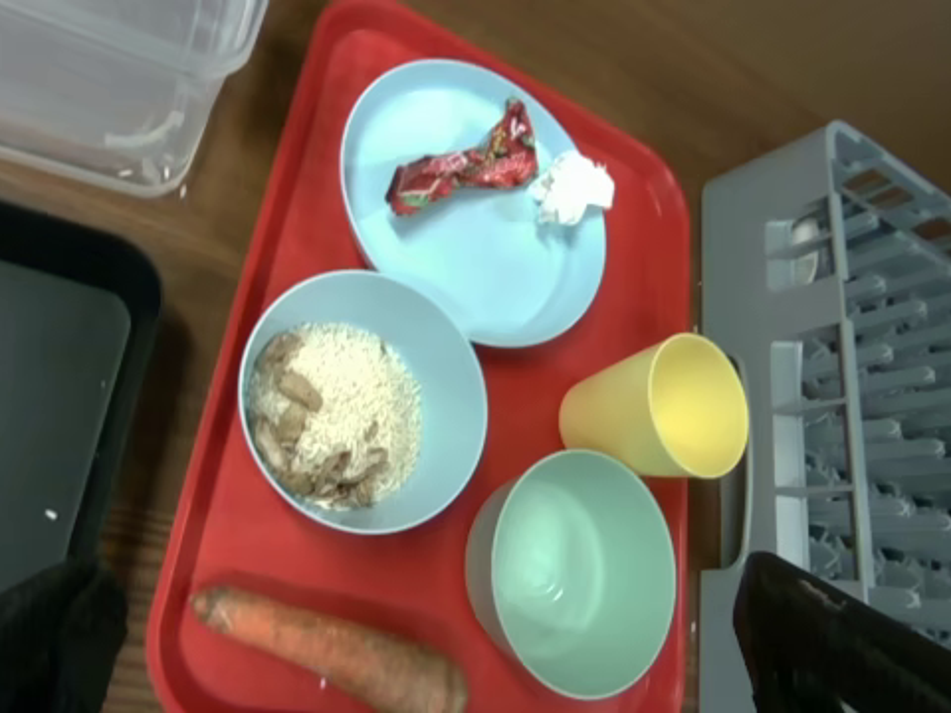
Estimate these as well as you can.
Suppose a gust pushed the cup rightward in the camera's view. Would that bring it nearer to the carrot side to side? No.
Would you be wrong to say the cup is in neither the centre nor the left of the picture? No.
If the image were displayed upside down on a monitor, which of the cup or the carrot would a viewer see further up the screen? The carrot.
